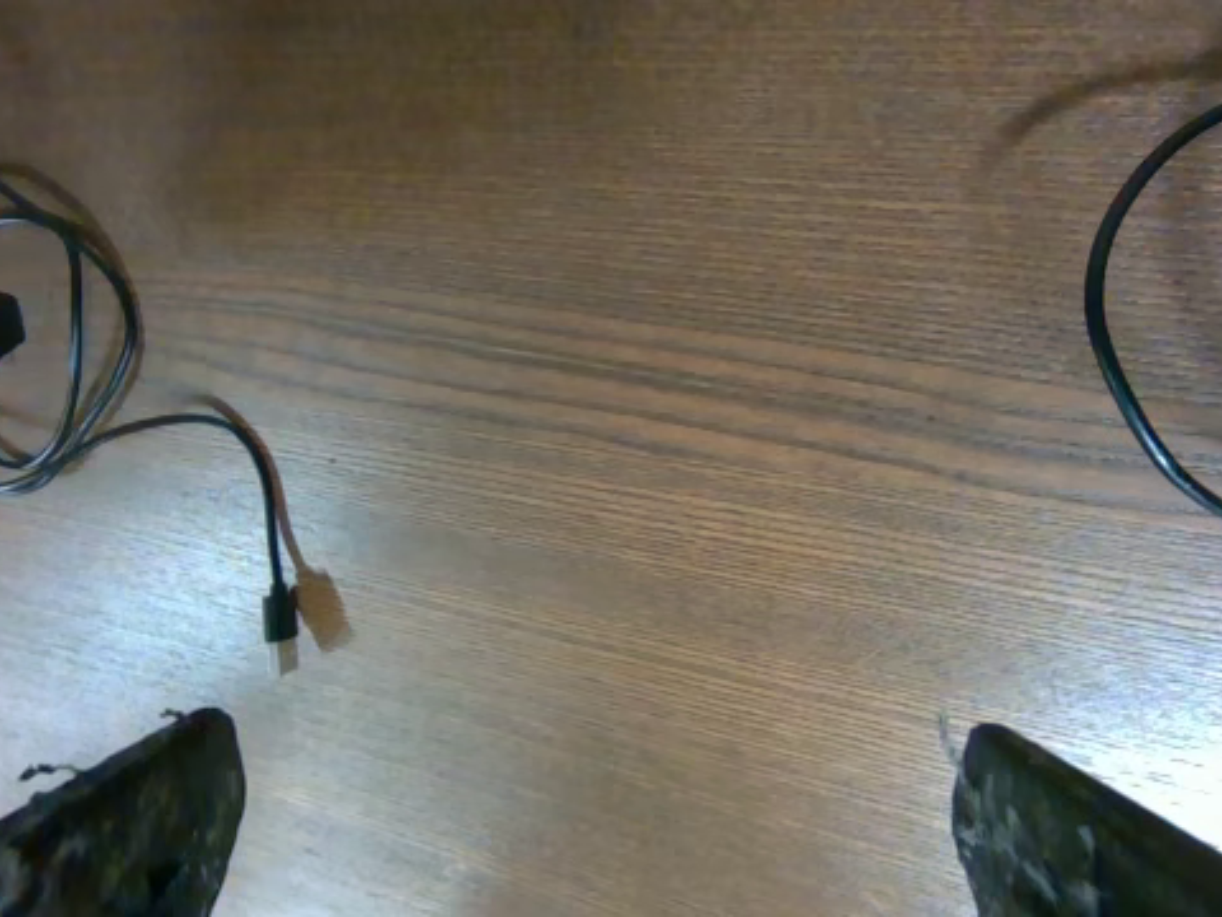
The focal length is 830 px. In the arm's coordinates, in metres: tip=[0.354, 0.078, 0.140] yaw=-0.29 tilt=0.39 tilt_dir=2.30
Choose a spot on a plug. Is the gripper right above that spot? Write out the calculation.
Plug: at (283, 597)
Where the gripper would land: (784, 466)
Gap right in the picture ≈ -0.181 m
Gap up in the picture ≈ -0.066 m
Picture right, in the arm's axes = (cos(yaw), sin(yaw)) = (cos(-0.29), sin(-0.29)) = (0.958, -0.286)
Picture up, in the arm's axes = (-sin(yaw), cos(yaw)) = (0.286, 0.958)
Move = gap right × picture right + gap up × picture up = -0.181 × (0.958, -0.286) + (-0.066) × (0.286, 0.958) = (-0.192, -0.011) m
New position = tip + move = (0.354, 0.078) + (-0.192, -0.011) = (0.162, 0.067) m
Length of the move = √((-0.192)² + (-0.011)²) = 0.192 m
Lined up (within 0.02 m)? 0.192 ≥ 0.02, so no
